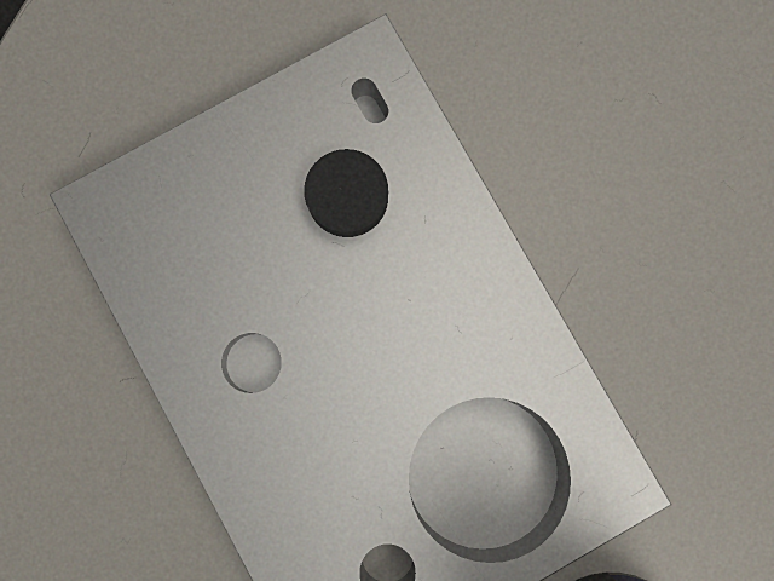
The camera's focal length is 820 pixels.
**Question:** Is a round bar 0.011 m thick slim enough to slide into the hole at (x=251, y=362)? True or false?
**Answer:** True.

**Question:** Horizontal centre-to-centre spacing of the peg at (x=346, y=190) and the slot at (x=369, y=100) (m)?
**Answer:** 0.032 m.

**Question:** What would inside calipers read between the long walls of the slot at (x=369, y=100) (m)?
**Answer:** 0.008 m.

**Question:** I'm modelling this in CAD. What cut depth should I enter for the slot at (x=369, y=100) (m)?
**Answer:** 0.016 m.

